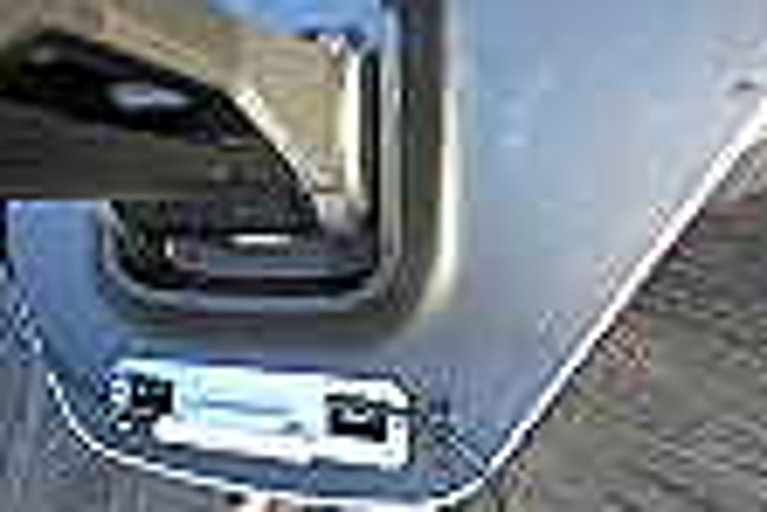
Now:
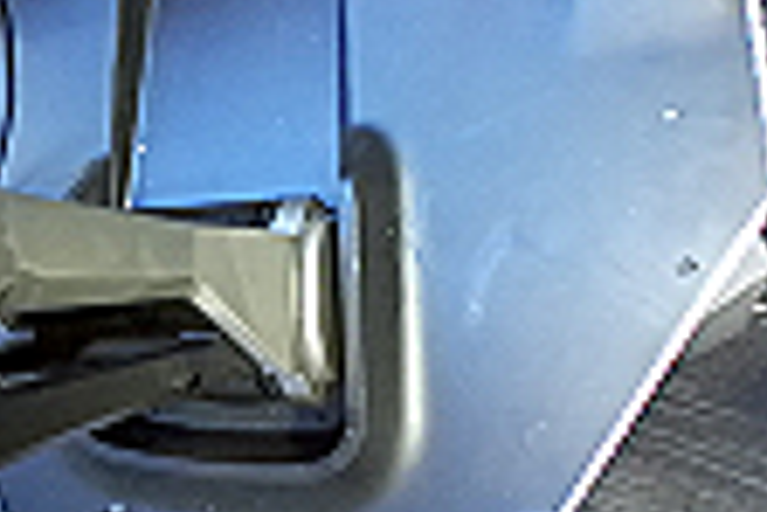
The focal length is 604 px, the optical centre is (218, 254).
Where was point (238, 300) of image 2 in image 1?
[279, 103]
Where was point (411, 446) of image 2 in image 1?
[444, 276]
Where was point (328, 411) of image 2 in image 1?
[361, 255]
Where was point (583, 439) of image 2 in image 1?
[618, 263]
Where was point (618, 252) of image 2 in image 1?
[669, 77]
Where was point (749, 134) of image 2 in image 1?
out of view
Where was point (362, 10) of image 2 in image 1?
out of view
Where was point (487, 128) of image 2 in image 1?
out of view
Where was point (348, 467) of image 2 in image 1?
[383, 293]
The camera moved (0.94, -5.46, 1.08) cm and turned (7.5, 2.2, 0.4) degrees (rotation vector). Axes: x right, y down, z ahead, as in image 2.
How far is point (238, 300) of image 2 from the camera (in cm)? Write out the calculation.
In image 1: (279, 103)
Lens distortion: small
Corrected for the turn = (279, 103) rotated by (-7.5, -2.2, -0.4) degrees = (254, 185)
Shift in y = 185 - 300 = -115 px
Pixels from centre = 185 - 254 = -69 px
Depth = (focal length * move down - pixels from centre * move ahead) / shift = (604 * (-5.46) - (-69) * 1.08) / (-115) = (-3297.84 - (-74.52)) / (-115) = -3223.32 / (-115) = 28.0 cm
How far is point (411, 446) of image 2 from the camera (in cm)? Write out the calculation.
In image 1: (444, 276)
Lens distortion: small
Corrected for the turn = (444, 276) rotated by (-7.5, -2.2, -0.4) degrees = (421, 354)
Shift in y = 354 - 446 = -92 px
Pixels from centre = 354 - 254 = 100 px
Depth = (focal length * move down - pixels from centre * move ahead) / shift = (604 * (-5.46) - 100 * 1.08) / (-92) = (-3297.84 - 108) / (-92) = -3405.84 / (-92) = 37.0 cm
